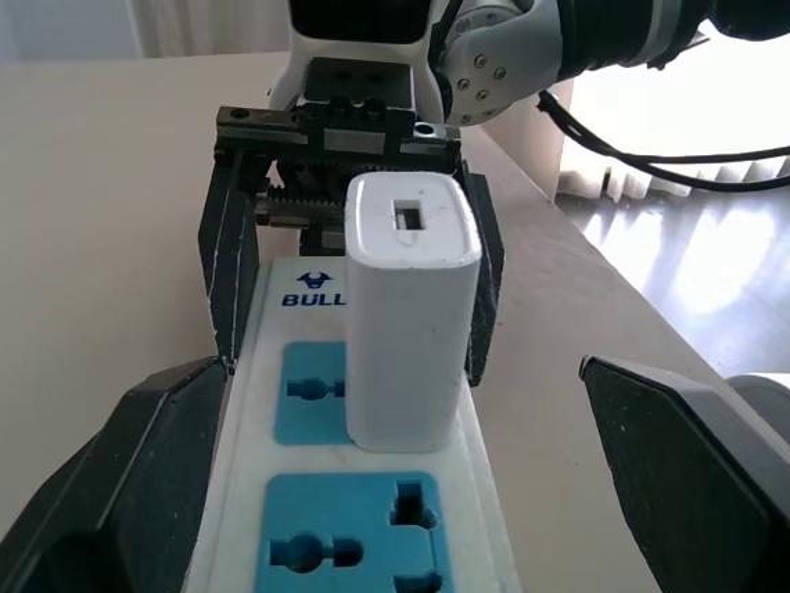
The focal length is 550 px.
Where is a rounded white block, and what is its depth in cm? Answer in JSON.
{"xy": [412, 234], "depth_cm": 10.1}
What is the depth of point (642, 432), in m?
0.08
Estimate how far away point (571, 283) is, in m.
0.23
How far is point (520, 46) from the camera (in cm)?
26.0
